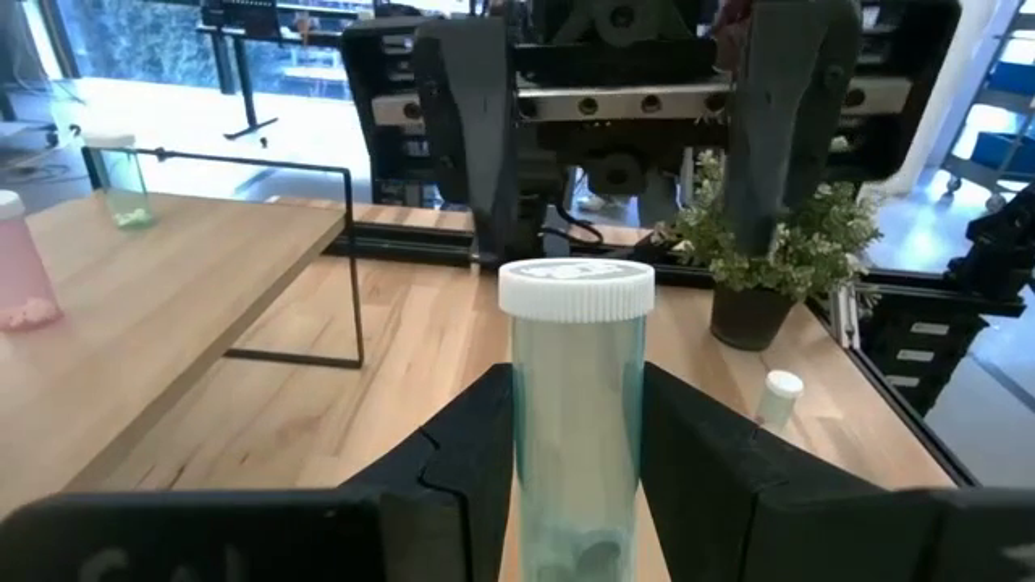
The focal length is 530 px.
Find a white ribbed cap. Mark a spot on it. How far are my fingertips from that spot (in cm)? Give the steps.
Where the fingertips would meet: at (571, 387), depth ≈ 11.0 cm
White ribbed cap: at (555, 290), depth ≈ 8.1 cm
Forward = object depth - fingertip depth = 8.1 - 11.0 = -2.9 cm
Right of the fingertips ≈ -0.5 cm
Down from the fingertips ≈ -2.0 cm
Total distance = sqrt(forward^2 + right^2 + down^2) = sqrt((-2.9)^2 + (-0.5)^2 + (-2.0)^2) = 3.6 cm
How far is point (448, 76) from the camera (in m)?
0.151
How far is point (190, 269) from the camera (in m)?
0.308
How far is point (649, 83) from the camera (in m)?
0.171
